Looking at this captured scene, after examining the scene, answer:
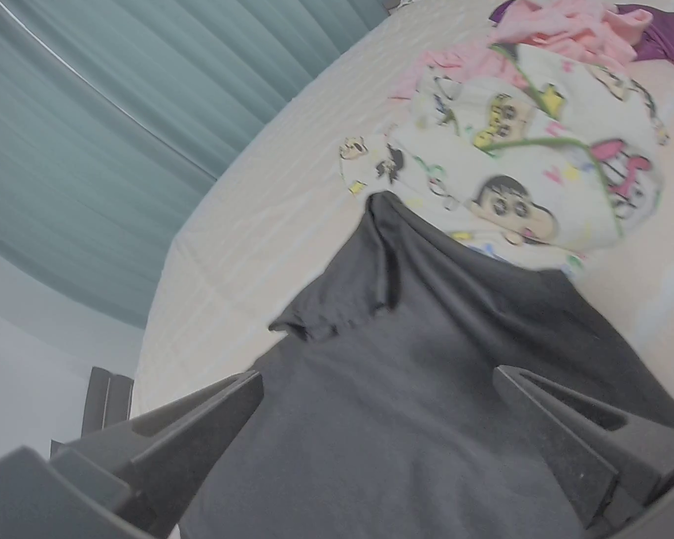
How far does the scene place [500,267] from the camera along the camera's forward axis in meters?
0.123

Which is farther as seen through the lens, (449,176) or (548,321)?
(449,176)

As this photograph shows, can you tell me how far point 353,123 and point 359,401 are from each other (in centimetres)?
43.1

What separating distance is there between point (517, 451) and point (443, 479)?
49mm

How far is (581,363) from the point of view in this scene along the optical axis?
0.313 feet

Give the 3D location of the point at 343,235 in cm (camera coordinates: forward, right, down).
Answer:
(29.3, 0.7, -3.9)

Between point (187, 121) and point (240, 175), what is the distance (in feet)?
2.358

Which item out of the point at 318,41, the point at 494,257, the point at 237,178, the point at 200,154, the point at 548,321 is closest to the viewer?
the point at 548,321

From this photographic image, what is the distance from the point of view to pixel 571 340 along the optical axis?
0.330 feet

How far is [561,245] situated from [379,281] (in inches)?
5.29

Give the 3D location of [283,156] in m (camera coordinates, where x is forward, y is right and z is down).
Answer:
(0.596, -0.139, -0.276)

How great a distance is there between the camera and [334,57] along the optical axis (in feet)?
3.567

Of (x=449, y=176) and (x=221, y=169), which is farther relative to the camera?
(x=221, y=169)

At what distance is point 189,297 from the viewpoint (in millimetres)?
604

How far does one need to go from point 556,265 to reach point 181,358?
0.618m

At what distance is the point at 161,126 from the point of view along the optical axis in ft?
3.667

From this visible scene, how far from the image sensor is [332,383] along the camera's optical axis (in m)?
0.215

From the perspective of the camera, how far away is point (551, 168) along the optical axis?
0.330 ft

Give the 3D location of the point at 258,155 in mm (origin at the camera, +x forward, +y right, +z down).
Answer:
(781, -263, -365)

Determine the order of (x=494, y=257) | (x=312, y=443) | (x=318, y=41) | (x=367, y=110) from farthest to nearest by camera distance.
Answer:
(x=318, y=41) → (x=367, y=110) → (x=312, y=443) → (x=494, y=257)

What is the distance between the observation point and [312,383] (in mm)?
228

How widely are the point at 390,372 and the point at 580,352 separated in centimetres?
12.7

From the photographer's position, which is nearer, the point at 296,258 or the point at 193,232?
the point at 296,258
